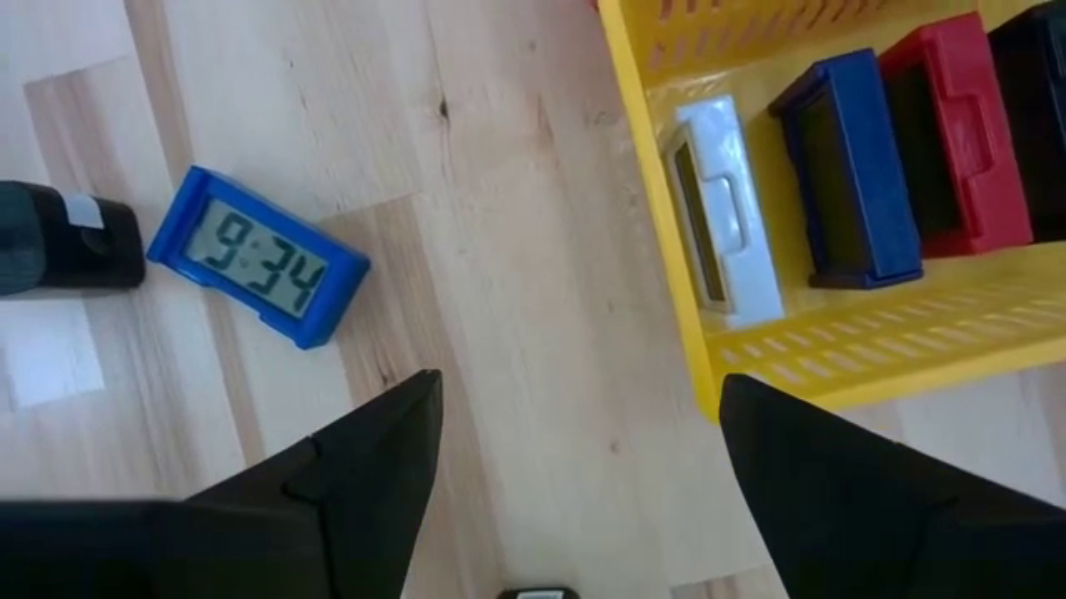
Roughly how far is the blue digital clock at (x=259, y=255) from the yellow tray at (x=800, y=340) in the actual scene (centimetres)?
17.3
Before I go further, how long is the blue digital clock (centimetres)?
6.4
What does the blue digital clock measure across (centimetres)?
3.3
